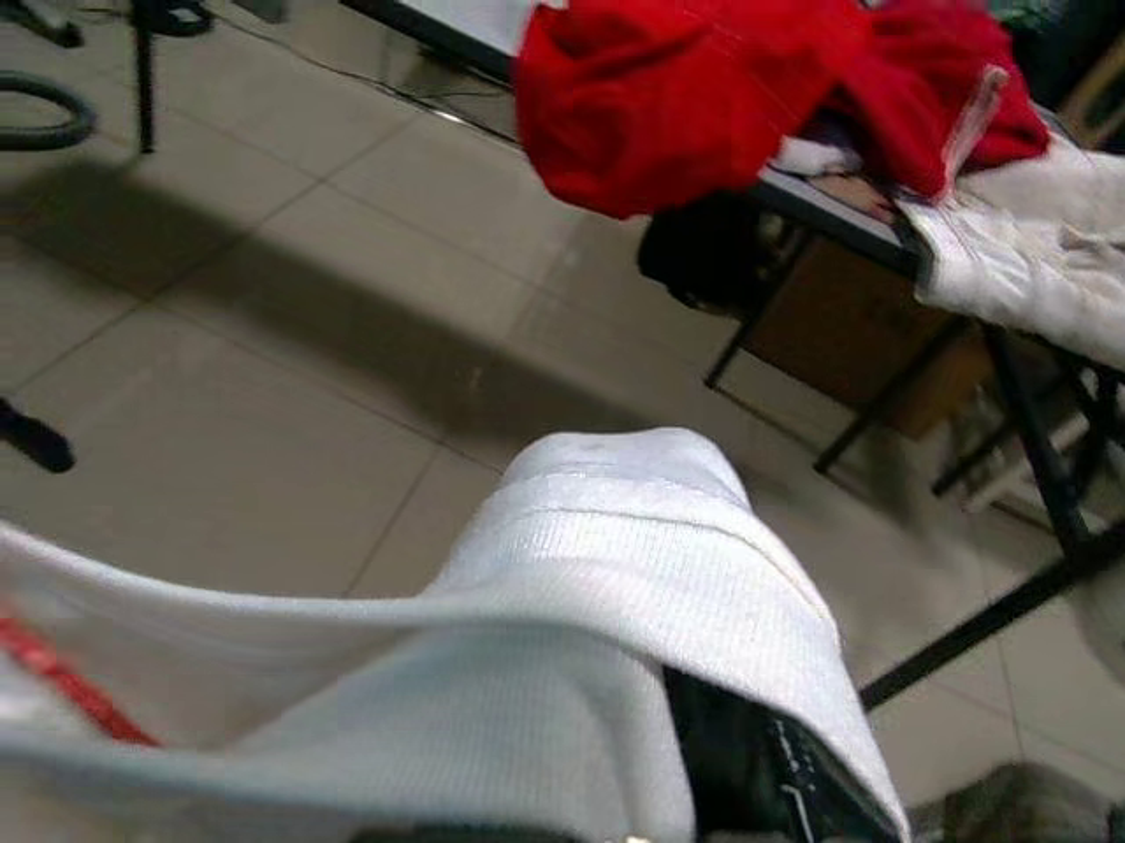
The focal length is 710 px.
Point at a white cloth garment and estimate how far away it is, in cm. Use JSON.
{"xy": [489, 698], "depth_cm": 7.0}
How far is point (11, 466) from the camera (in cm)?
94.0
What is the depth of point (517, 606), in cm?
7.3
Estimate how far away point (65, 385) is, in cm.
104.5
